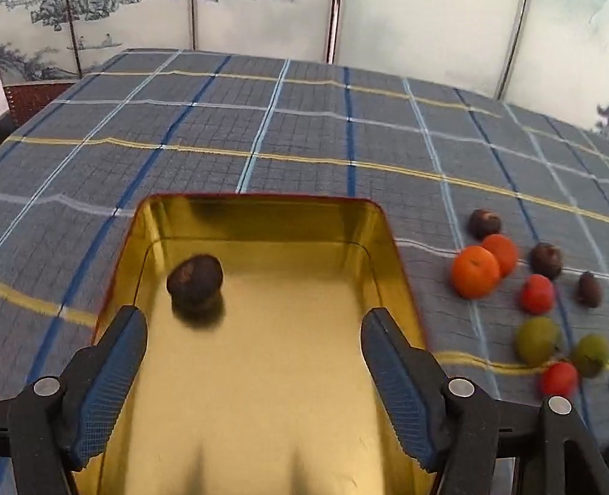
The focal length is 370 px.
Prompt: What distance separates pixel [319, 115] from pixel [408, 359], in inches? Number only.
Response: 16.3

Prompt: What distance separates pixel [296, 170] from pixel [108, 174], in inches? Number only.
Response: 7.6

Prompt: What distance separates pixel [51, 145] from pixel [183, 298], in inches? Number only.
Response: 11.8

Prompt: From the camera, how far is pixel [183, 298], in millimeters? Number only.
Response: 231

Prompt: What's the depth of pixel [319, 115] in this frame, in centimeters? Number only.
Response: 45.4

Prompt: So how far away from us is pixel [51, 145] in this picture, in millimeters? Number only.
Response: 359

